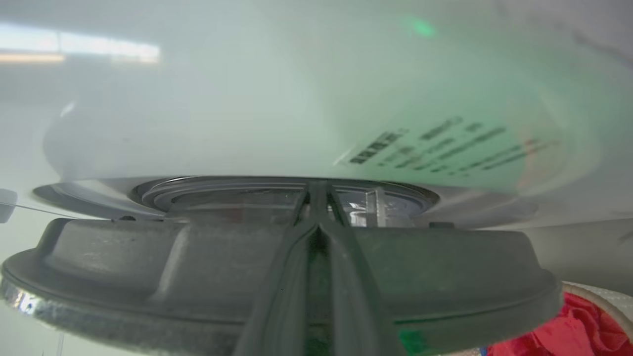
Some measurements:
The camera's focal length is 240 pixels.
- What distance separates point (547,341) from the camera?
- Maybe 13.6 in.
